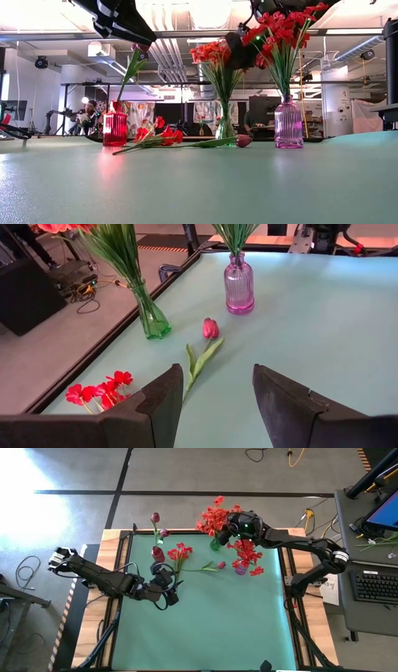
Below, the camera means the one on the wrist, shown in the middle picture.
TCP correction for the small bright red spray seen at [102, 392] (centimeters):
17.5 left, 14.4 down
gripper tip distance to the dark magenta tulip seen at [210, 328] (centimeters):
30.1
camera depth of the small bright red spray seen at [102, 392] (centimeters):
33.4
